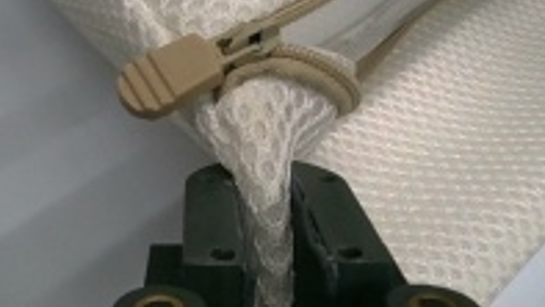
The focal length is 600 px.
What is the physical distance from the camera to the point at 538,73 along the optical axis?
0.18 m

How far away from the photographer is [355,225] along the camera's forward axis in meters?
0.08

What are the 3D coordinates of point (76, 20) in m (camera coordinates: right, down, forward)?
(-0.036, -0.024, 0.108)

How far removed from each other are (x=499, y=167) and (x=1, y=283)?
0.11 metres

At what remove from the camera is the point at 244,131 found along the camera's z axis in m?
0.09

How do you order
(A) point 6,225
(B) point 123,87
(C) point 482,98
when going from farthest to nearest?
(C) point 482,98, (A) point 6,225, (B) point 123,87

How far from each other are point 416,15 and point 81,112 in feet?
0.32

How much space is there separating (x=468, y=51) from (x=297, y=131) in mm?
99

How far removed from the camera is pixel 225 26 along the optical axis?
9.2cm

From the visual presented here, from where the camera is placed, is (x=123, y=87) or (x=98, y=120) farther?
(x=98, y=120)

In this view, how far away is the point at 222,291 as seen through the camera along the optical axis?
0.232ft

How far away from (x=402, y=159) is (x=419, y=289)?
7.1cm

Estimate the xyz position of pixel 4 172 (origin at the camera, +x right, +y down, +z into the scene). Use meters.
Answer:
(-0.057, 0.004, 0.122)

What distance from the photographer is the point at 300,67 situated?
0.09m

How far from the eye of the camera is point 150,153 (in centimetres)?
13.6

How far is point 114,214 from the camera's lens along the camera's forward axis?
0.412ft

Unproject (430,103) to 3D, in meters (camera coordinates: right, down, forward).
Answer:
(0.038, -0.012, 0.155)

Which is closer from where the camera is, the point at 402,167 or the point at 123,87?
the point at 123,87

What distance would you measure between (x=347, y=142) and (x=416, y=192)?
18 millimetres

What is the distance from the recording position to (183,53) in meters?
0.08

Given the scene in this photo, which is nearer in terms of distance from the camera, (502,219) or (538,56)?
(502,219)

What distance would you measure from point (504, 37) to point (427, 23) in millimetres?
24

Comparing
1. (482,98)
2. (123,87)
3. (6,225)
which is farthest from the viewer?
(482,98)
